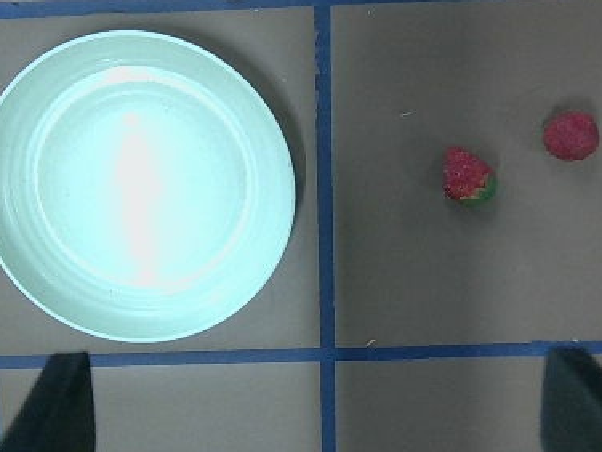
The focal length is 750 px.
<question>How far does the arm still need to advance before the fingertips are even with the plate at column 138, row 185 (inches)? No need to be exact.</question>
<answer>12 inches.</answer>
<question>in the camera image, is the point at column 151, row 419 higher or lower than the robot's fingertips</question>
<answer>Lower.</answer>
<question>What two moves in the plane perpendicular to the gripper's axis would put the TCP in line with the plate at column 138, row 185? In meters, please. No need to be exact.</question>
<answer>Left: 0.10 meters, down: 0.03 meters.</answer>
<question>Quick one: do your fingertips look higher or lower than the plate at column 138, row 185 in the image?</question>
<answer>Lower.</answer>
